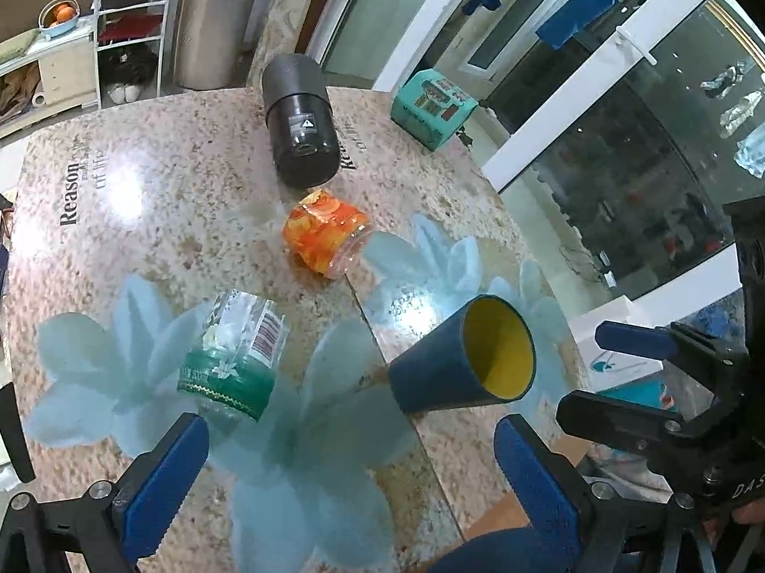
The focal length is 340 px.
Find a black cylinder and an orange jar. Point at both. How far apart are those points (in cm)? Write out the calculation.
Black cylinder: pixel (294, 91), depth ≈ 30.4 cm
Orange jar: pixel (328, 231), depth ≈ 26.8 cm
Offset across the image ≈ 18.0 cm
Depth offset = 30.4 − 26.8 = 3.6 cm
Straight-line distance = √(offset across the image² + depth offset²) = √(18.0² + 3.6²) = 18.4 cm
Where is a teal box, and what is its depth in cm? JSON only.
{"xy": [430, 106], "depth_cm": 40.2}
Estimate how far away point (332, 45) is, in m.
1.311
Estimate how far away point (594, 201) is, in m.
1.409
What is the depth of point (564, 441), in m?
0.376
